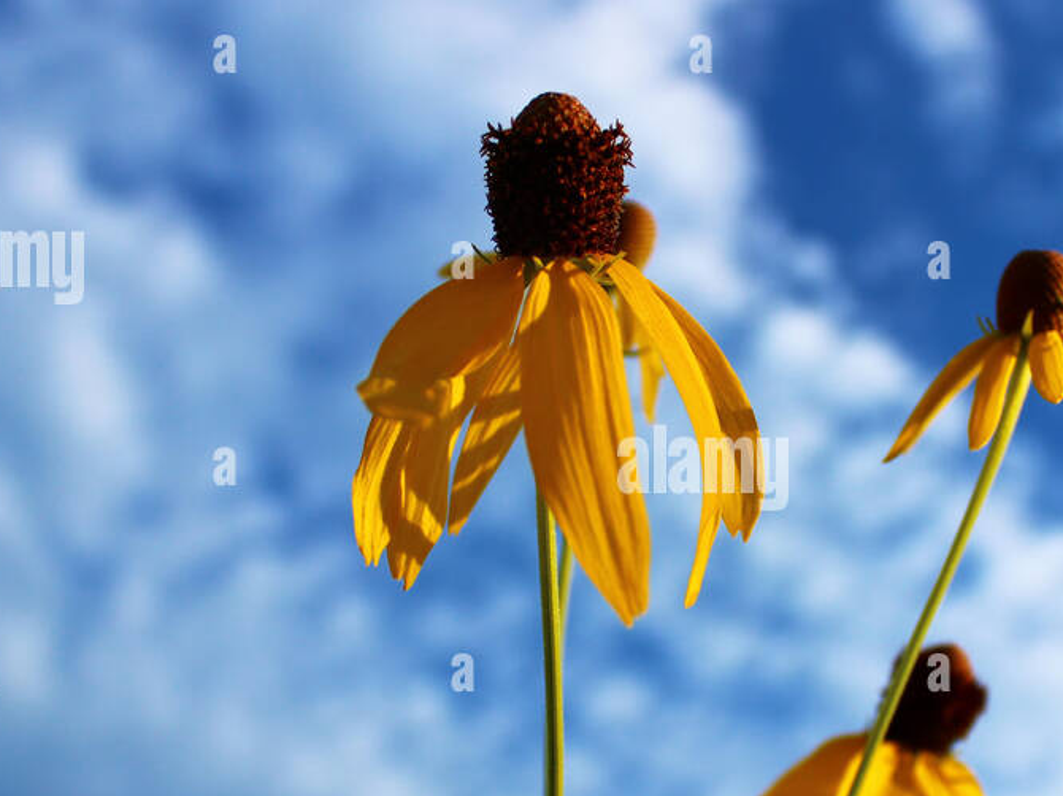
Tell me the distance between the brown seed cone at <556, 181> and the drooping yellow petal at <584, 435>. Reply in plain English.
=> I'd say 46 mm.
Tell me the distance between the yellow coneflower at <546, 373> and the surface at <1049, 333>. Reply in plain English.
=> I'd say 100 mm.
Tell me the distance between the surface at <460, 370> and the surface at <587, 386>. Reply in plain English.
=> I'd say 18 mm.
what is the distance from camera to the brown seed cone at <556, 181> minus the distance to the drooping yellow petal at <584, 435>
Reply in plain English.
=> About 31 mm.
I want to know how far the yellow coneflower at <546, 373> is from the camera. Reply in plain English.
=> It's roughly 170 mm from the lens.
